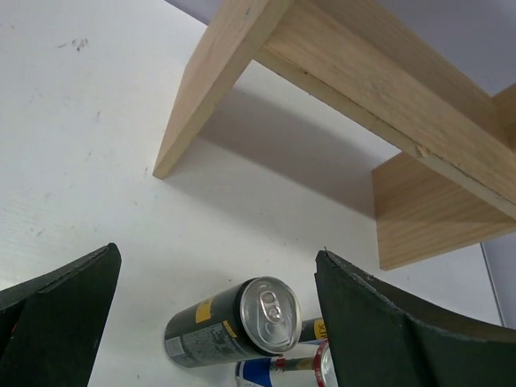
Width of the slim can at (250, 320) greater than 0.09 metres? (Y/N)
N

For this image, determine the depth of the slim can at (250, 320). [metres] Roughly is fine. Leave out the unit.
0.24

